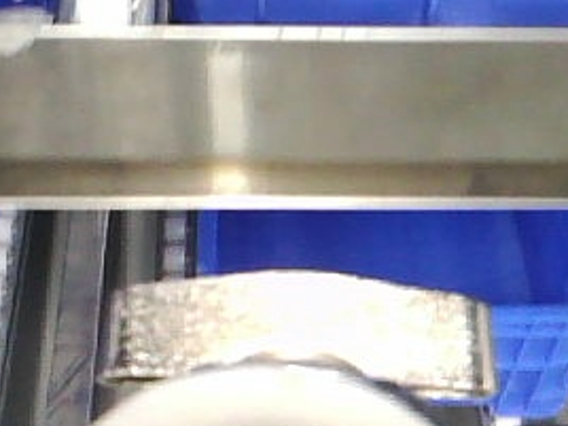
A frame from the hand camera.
Guess how far the spot at [102, 403] is from the lens. Answer in a sentence.
Answer:
The camera sees the spot at [102, 403] at a depth of 849 mm.
farther from camera: the spot at [363, 410] or the steel rail @ [335, 109]? Answer in a sentence.
Answer:
Of the spot at [363, 410] and the steel rail @ [335, 109], the camera is farther from the steel rail @ [335, 109].
Between the steel rail @ [335, 109] and the spot at [363, 410], how far is it? Answer in a sentence.
Answer:
Measured point to point, the spot at [363, 410] and the steel rail @ [335, 109] are 320 mm apart.
